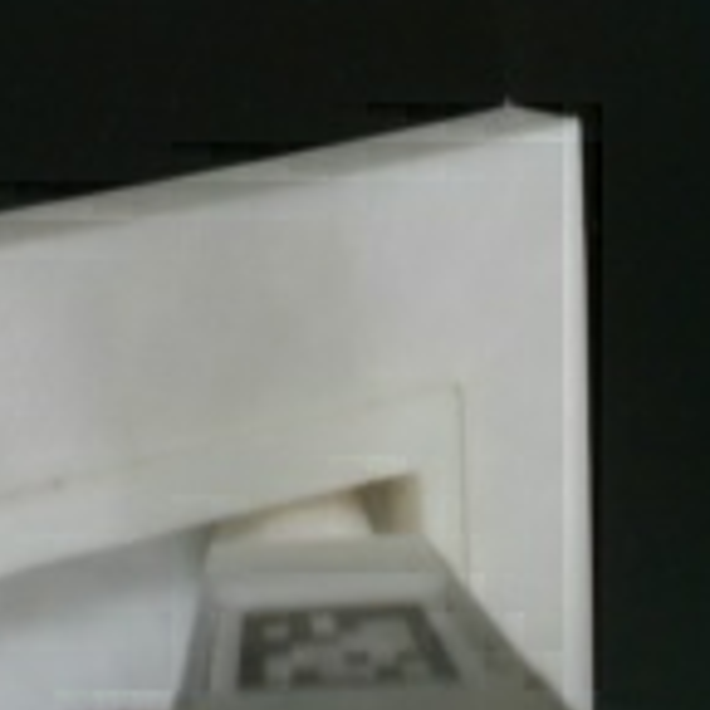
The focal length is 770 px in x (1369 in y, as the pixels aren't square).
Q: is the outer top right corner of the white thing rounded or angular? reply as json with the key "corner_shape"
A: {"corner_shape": "angular"}
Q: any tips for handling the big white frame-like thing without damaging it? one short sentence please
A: hold it gently by the edge and avoid scraping or knocking its sharp corners.
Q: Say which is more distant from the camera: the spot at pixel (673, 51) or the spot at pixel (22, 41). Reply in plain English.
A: The spot at pixel (673, 51).
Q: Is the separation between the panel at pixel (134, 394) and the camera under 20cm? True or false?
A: true
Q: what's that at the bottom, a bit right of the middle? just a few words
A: a gripper finger with a blocky code tag
